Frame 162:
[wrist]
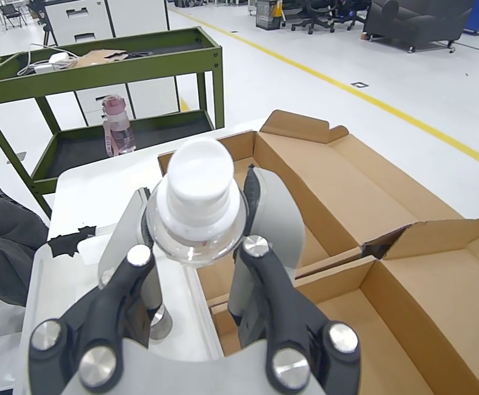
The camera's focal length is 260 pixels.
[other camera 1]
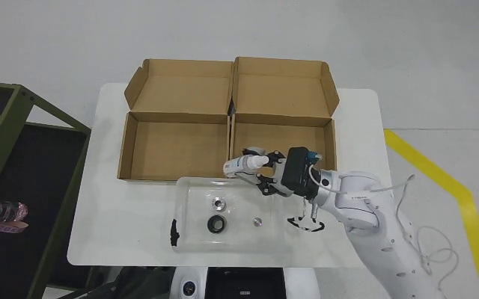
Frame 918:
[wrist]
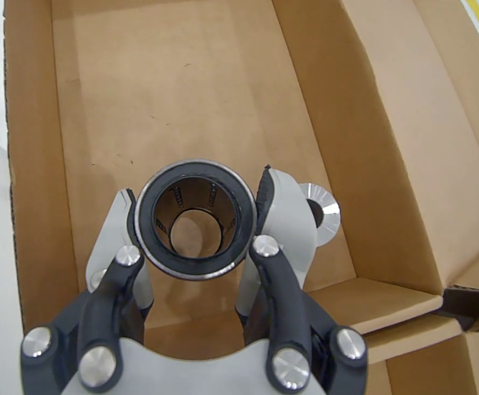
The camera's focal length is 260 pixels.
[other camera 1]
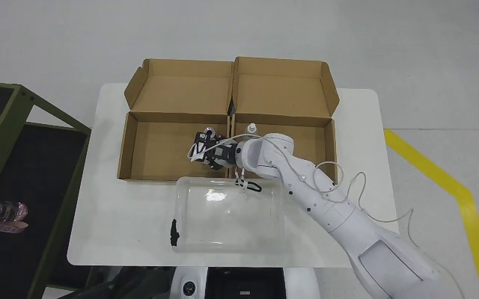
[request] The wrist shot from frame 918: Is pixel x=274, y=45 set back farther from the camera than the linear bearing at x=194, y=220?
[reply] Yes.
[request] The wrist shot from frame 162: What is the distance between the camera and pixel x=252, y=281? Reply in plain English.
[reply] I'd say 3.4 inches.
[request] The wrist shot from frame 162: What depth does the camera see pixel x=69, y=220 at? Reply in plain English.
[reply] It's roughly 18.6 inches from the lens.
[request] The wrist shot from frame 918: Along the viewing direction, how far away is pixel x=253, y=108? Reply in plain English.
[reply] I'd say 8.6 inches.
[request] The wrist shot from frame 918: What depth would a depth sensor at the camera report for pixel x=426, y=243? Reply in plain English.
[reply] Looks like 6.0 inches.
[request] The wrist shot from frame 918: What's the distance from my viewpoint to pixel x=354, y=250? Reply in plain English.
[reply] 8.2 inches.
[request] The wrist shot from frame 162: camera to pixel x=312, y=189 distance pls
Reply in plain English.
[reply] The depth is 16.6 inches.
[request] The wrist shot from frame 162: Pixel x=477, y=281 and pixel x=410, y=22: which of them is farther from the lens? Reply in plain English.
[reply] That's pixel x=410, y=22.
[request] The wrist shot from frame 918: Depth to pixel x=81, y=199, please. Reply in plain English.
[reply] It's 7.0 inches away.
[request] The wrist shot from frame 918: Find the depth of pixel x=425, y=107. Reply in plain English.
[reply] Approximately 7.7 inches.
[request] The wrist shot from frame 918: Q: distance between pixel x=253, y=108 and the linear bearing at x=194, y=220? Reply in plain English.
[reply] Around 4.1 inches.
